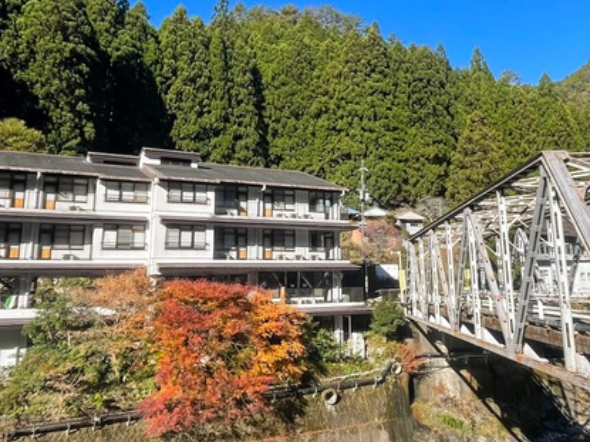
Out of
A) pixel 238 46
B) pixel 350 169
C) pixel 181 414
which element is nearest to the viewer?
pixel 181 414

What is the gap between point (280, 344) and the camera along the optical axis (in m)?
17.4

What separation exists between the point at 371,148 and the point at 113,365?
25269mm

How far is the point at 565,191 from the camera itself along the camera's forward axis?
28.0 ft

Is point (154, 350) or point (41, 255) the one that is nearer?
point (154, 350)

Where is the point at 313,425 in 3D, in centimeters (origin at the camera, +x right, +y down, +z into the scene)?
(77, 709, 1735)

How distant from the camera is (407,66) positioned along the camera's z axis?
1605 inches

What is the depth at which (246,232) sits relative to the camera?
2437cm

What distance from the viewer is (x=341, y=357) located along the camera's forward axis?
2054 centimetres

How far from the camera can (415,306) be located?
21.8 meters

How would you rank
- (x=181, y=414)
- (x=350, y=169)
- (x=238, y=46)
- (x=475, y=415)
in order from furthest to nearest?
1. (x=238, y=46)
2. (x=350, y=169)
3. (x=475, y=415)
4. (x=181, y=414)

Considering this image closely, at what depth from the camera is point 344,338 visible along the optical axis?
74.5 ft

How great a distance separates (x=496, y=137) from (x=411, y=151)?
6.49 metres

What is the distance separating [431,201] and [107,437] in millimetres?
26482

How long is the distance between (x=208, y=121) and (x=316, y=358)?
843 inches

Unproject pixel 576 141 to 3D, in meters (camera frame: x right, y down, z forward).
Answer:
(22.98, -6.50, 37.92)

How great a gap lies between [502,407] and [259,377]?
1062 cm

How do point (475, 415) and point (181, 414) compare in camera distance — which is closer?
point (181, 414)

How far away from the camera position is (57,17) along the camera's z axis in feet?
102

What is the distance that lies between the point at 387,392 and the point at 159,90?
28440 mm

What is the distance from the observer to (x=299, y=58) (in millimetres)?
42296

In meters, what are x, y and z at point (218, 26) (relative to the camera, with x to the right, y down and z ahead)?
(-6.52, -17.46, 44.28)
